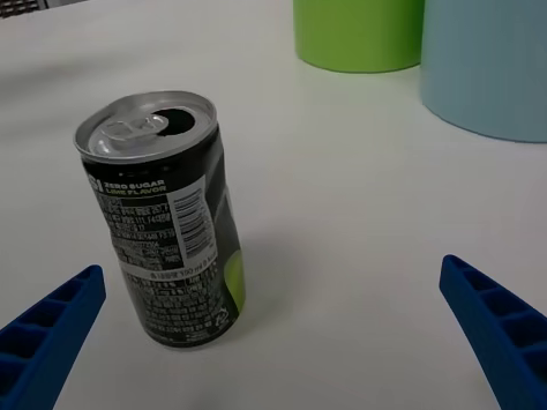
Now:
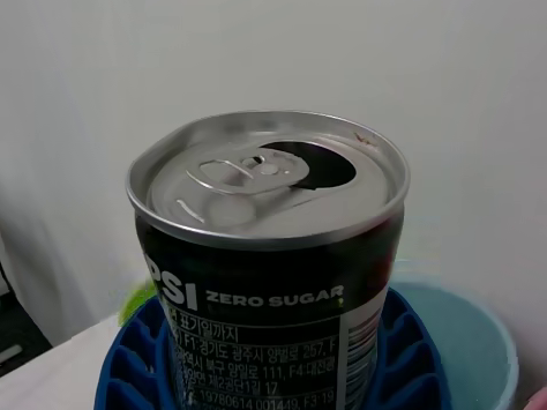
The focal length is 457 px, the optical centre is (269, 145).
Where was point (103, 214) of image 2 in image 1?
out of view
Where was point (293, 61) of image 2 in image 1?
out of view
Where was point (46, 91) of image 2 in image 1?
out of view
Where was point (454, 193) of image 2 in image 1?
out of view
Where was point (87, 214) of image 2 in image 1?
out of view
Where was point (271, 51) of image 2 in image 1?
out of view
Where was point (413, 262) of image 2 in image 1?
out of view
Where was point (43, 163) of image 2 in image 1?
out of view
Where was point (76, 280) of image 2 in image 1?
out of view
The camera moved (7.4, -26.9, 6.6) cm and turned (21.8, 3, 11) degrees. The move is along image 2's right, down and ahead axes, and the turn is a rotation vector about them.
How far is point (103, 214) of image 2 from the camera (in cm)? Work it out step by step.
In image 1: out of view, so can't triangulate
Depth ≈ 91.8 cm
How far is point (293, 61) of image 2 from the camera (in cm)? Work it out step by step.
In image 1: out of view, so can't triangulate
Depth ≈ 37.7 cm
